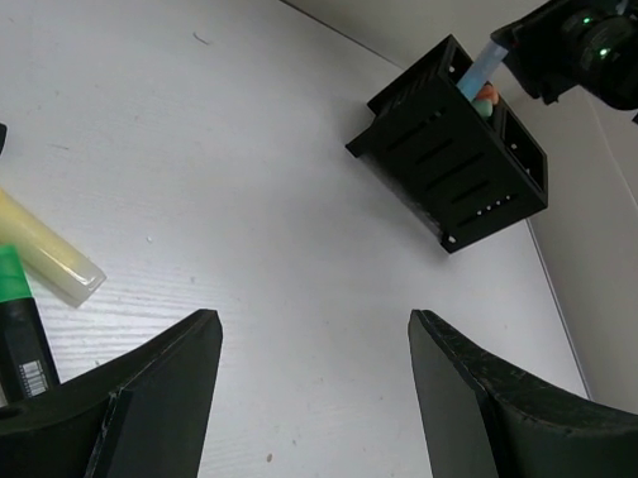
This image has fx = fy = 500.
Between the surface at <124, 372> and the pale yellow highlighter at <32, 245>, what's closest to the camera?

The surface at <124, 372>

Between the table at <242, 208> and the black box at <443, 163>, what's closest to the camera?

The table

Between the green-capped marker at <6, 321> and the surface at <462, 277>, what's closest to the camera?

The green-capped marker at <6, 321>

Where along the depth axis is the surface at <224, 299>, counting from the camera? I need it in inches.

14.4in

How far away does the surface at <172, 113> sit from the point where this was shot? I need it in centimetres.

40.9cm

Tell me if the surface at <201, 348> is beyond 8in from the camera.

No

